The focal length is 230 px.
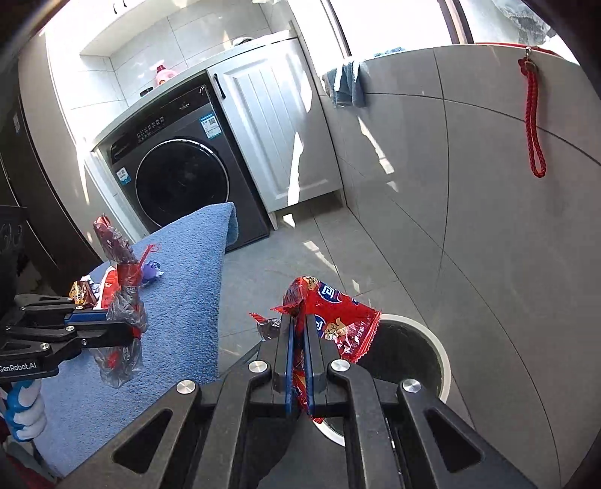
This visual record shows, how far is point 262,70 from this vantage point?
70.0 centimetres

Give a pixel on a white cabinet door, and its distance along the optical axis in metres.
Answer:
[270, 128], 0.878 metres

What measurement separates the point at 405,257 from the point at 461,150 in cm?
44.0

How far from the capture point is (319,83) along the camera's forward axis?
0.732 m

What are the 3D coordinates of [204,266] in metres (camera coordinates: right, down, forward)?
(-0.138, 0.006, 0.331)

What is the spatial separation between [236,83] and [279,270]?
2.735 feet

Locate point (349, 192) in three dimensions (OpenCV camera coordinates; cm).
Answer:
(25.1, -33.4, 104.7)

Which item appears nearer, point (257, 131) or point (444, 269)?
point (444, 269)

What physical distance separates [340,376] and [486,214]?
1.080 feet

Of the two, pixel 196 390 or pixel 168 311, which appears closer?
pixel 196 390

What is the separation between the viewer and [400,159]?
1.477 feet

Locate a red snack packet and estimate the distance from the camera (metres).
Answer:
(334, 312), 0.152 metres

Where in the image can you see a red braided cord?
[532,125]

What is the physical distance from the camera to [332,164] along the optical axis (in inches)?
40.34

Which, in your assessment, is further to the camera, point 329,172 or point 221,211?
point 329,172

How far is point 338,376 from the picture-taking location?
74 mm

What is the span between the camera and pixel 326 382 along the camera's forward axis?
0.075m

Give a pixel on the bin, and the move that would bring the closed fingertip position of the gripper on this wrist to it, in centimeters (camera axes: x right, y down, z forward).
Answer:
(432, 360), offset (23.9, 13.6, 20.1)

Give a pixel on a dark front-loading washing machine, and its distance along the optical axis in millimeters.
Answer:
[180,169], 872 millimeters

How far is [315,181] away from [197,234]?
0.802 metres

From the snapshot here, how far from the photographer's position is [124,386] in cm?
19.8

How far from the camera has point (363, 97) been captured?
44.9 centimetres
